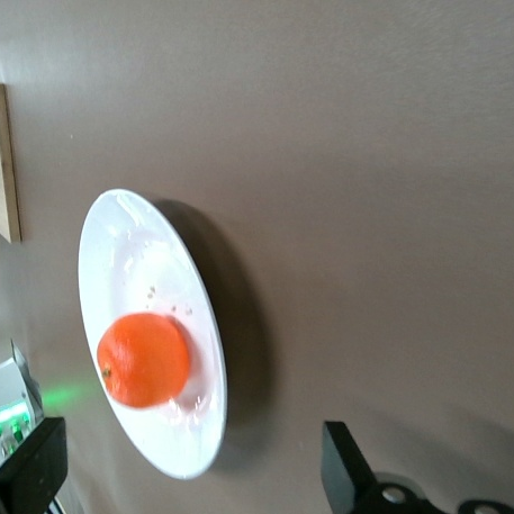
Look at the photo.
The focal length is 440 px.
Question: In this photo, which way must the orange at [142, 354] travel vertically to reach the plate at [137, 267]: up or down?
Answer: up

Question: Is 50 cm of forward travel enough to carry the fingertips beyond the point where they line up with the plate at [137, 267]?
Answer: yes

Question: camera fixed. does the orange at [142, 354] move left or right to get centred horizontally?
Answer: right

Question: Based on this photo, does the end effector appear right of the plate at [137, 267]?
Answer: yes

